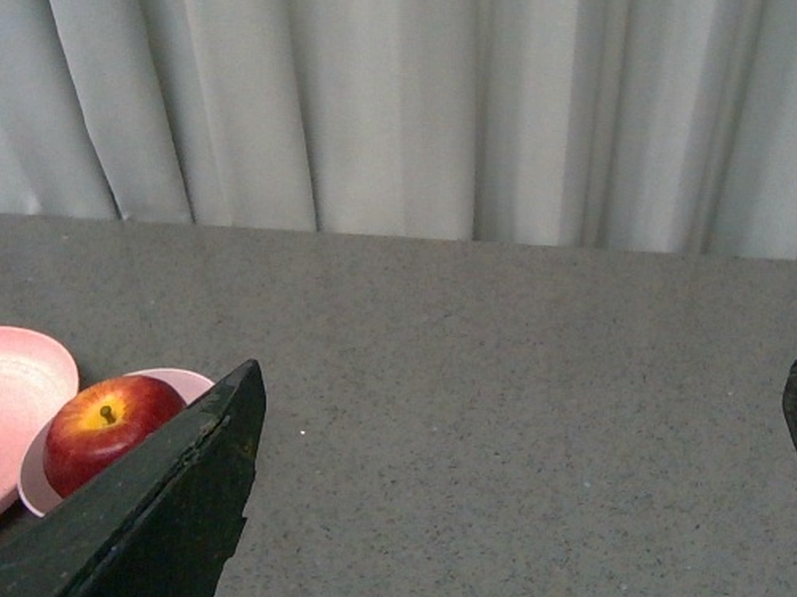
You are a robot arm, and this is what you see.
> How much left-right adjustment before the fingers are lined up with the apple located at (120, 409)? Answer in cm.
Left by 20.4 cm
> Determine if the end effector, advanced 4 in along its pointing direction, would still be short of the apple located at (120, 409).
Yep
